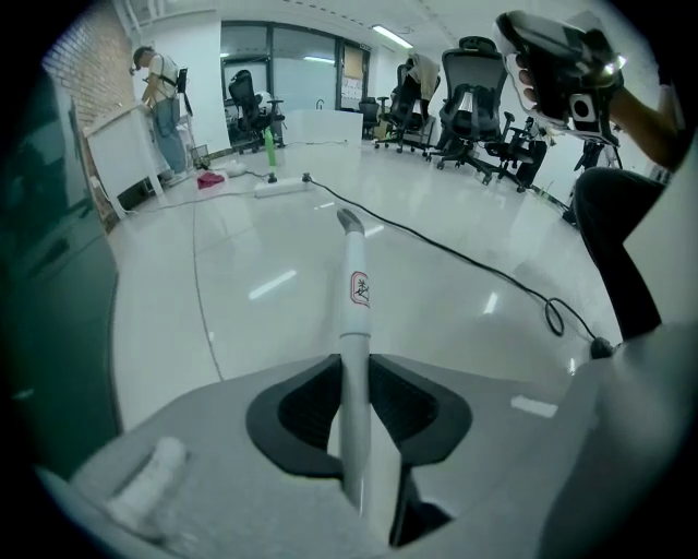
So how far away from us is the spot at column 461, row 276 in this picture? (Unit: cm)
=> About 26.3 centimetres from the camera.
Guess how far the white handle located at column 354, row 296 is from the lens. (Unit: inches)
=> About 4.8 inches.
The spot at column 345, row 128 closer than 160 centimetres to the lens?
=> No.
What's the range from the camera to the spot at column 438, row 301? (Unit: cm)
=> I'd say 22.6 centimetres.
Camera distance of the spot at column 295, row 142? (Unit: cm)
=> The depth is 205.4 centimetres.
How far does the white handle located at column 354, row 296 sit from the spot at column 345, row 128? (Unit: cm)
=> I get 340.4 centimetres.
